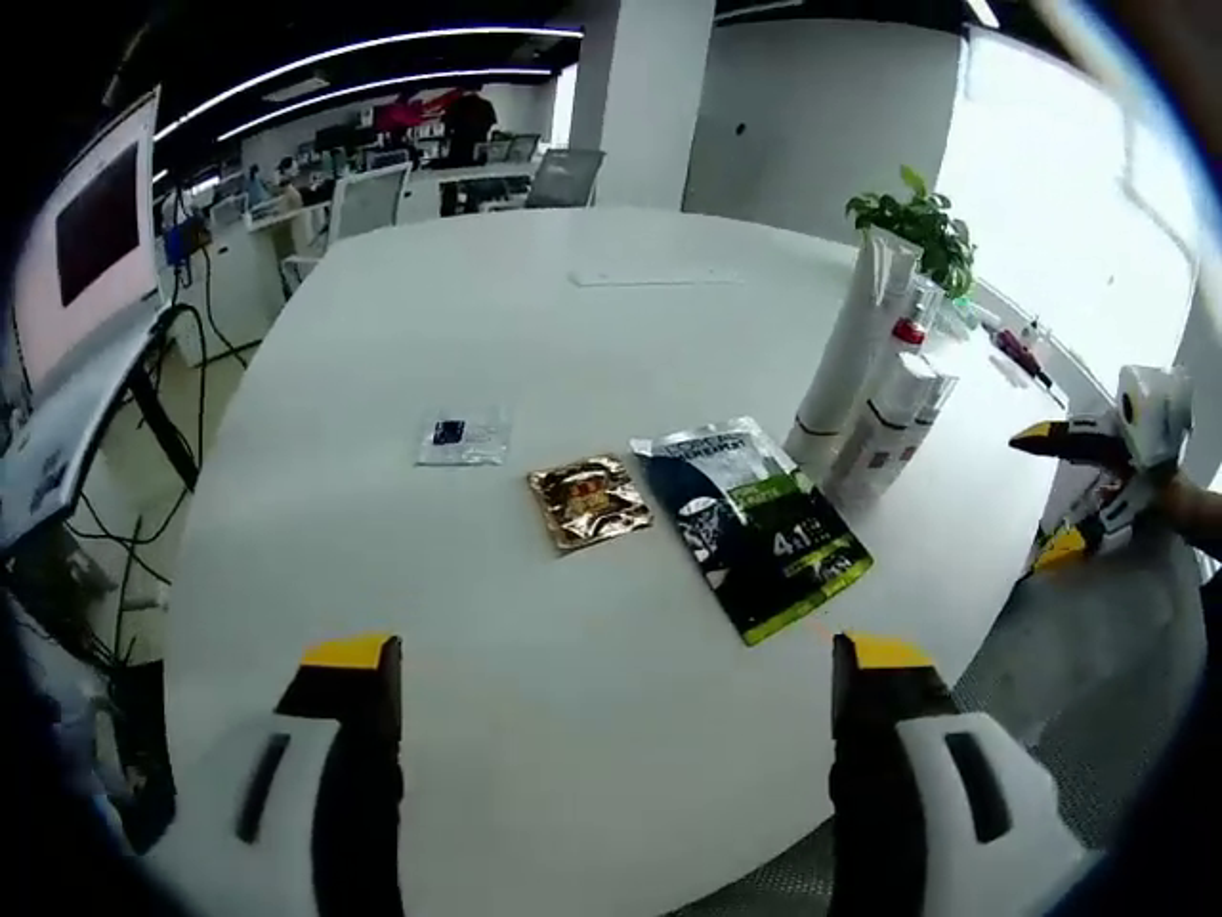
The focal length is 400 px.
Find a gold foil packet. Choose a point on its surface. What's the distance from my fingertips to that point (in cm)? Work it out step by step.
Where the fingertips would meet: pixel (610, 613), depth ≈ 12.4 cm
Gold foil packet: pixel (592, 501), depth ≈ 24.9 cm
Forward = object depth - fingertip depth = 24.9 - 12.4 = 12.5 cm
Right of the fingertips ≈ -1.3 cm
Down from the fingertips ≈ -2.4 cm
Straight-line distance = sqrt(forward^2 + right^2 + down^2) = sqrt(12.5^2 + (-1.3)^2 + (-2.4)^2) = 12.8 cm
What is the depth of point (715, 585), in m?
0.214
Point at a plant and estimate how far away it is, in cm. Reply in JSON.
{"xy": [923, 220], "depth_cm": 62.8}
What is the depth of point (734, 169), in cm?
262.9
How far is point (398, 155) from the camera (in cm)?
259.4
